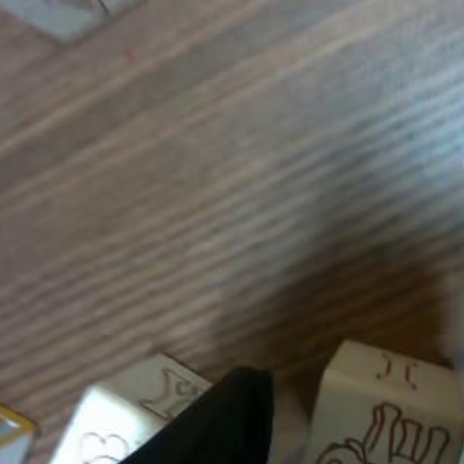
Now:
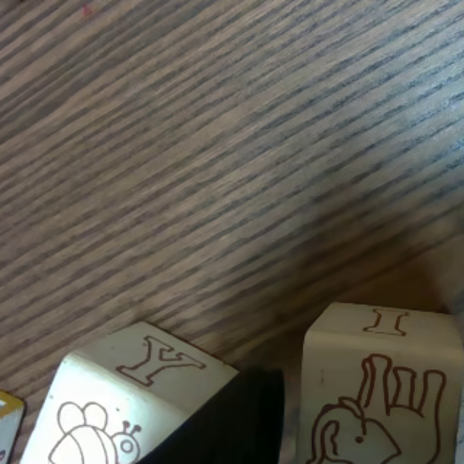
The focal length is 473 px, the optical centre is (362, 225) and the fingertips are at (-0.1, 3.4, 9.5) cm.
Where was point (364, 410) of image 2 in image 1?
[368, 454]
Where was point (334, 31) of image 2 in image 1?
[363, 91]
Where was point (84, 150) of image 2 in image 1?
[116, 185]
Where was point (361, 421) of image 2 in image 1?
out of view
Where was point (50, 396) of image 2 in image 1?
[72, 425]
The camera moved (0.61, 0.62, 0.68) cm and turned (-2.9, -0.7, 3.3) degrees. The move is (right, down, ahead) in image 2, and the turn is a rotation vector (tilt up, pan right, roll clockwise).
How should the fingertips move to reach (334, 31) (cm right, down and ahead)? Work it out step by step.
In image 1: (363, 91)
Lens distortion: small
Without the rotation = (363, 91) rotated by (2.9, 0.7, -3.3) degrees = (360, 65)
Disparity in y = 65 - 31 = 34 px
Pixels from centre = 65 - 225 = -160 px
Depth = (focal length · move down - pixels from centre · move ahead) / disparity = (473 · 0.62 - (-160) · 0.68) / 34 = (293.26 - (-108.8)) / 34 = 402.06 / 34 = 11.8 cm
Right of the camera = (x - centre x) · depth / focal length = (334 - 362) · 11.8 / 473 = -0.7 cm
Down from the camera = (y - centre y) · depth / focal length = (31 - 225) · 11.8 / 473 = -4.8 cm
From the fingertips = (right, down, depth) - fingertips = (-0.7, -4.8, 11.8) - (-0.1, 3.4, 9.5) = (-0.6, -8.2, 2.3) cm
Between the fingers? no
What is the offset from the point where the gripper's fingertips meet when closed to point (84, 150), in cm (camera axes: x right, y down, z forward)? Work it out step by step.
In image 1: (116, 185)
Lens distortion: small
Without the rotation = (116, 185) rotated by (2.9, 0.7, -3.3) degrees = (120, 175)
Disparity in x = 120 - 84 = 36 px
Pixels from centre = 120 - 362 = -242 px
Depth = (focal length · move right - pixels from centre · move ahead) / disparity = (473 · 0.61 - (-242) · 0.68) / 36 = (288.53 - (-164.56)) / 36 = 453.09 / 36 = 12.6 cm
Right of the camera = (x - centre x) · depth / focal length = (84 - 362) · 12.6 / 473 = -7.4 cm
Down from the camera = (y - centre y) · depth / focal length = (150 - 225) · 12.6 / 473 = -2.0 cm
From the fingertips = (right, down, depth) - fingertips = (-7.4, -2.0, 12.6) - (-0.1, 3.4, 9.5) = (-7.3, -5.4, 3.1) cm
Between the fingers? no
